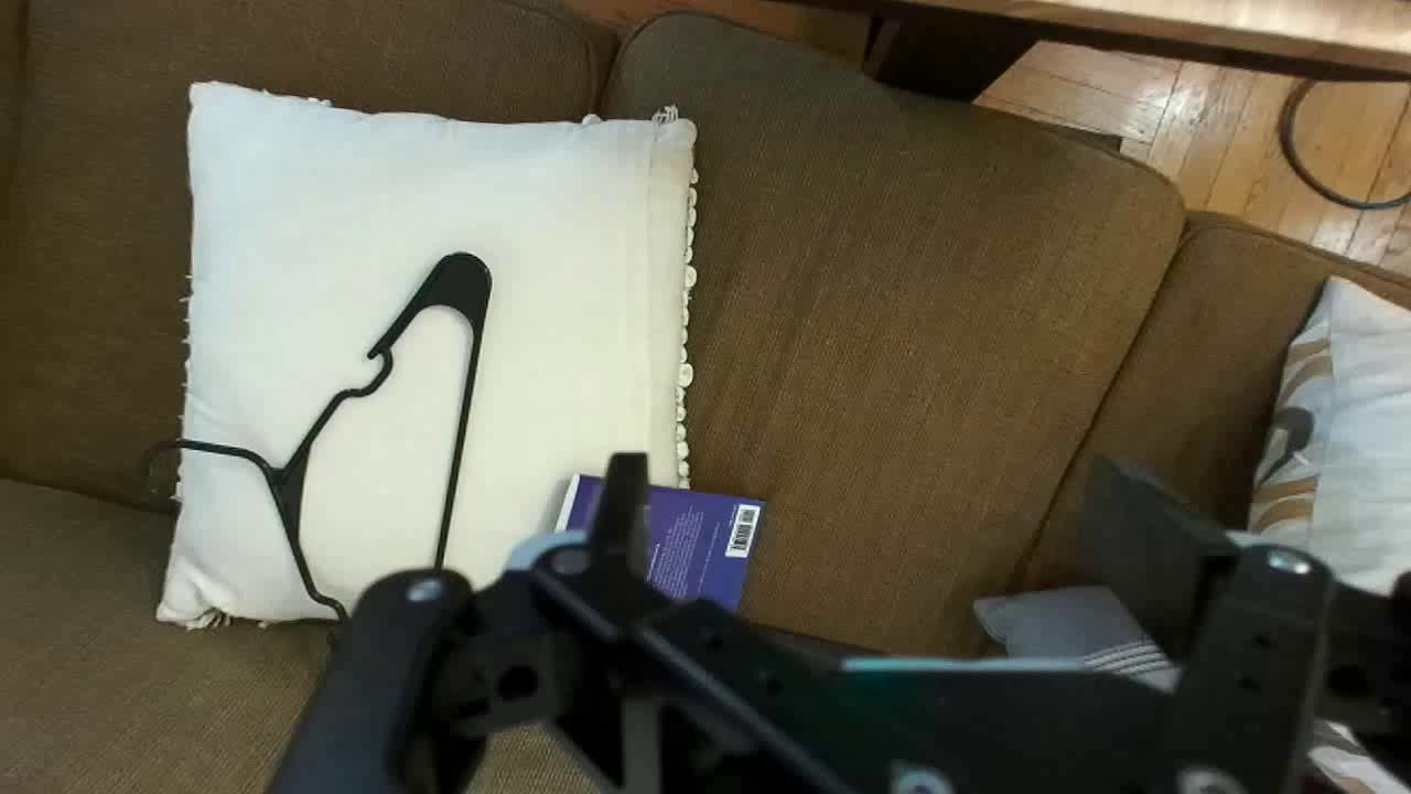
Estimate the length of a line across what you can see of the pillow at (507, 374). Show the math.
True span: about 40.5 cm
Edge pixels: (187, 354), (688, 386)
Span in the image = sqrt((688 - 187)^2 + (386 - 354)^2) = 502 px
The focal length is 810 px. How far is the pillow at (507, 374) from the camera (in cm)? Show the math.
Distance = focal length * true span / span in the image = 810 * 40.5 / 502 = 65.3 cm
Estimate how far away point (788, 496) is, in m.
0.782
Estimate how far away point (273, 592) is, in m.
0.655
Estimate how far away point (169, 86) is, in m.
0.764
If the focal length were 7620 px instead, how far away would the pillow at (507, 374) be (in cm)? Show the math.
Distance = focal length * true span / span in the image = 7620 * 40.5 / 502 = 614.8 cm
